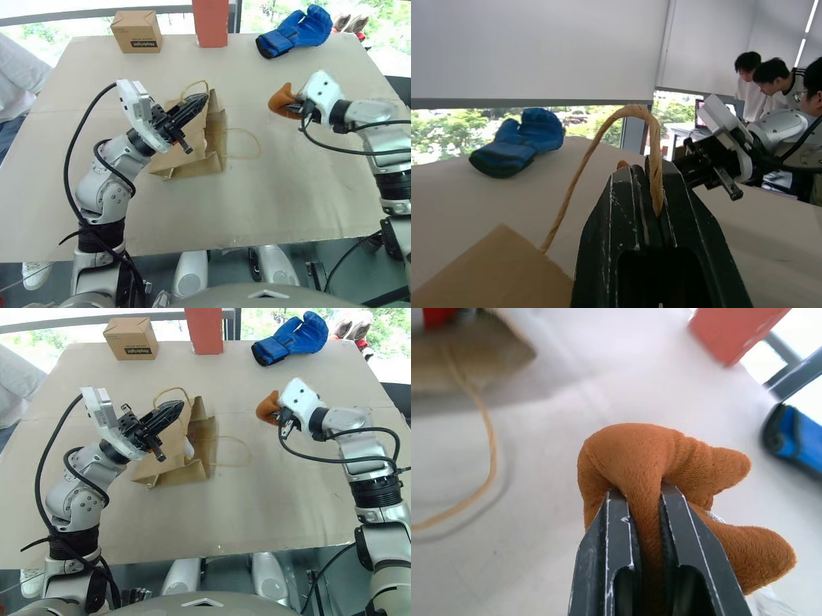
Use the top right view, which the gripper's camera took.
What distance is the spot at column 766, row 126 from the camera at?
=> Approximately 314 millimetres
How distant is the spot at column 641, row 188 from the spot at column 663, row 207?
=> Approximately 9 millimetres
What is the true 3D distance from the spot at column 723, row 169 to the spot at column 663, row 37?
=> Approximately 1291 millimetres
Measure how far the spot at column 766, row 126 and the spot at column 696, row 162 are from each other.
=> Approximately 111 millimetres
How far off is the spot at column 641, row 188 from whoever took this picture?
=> Approximately 71 millimetres
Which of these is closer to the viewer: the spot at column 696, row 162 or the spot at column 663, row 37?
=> The spot at column 696, row 162
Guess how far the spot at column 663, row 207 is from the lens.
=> Approximately 64 millimetres
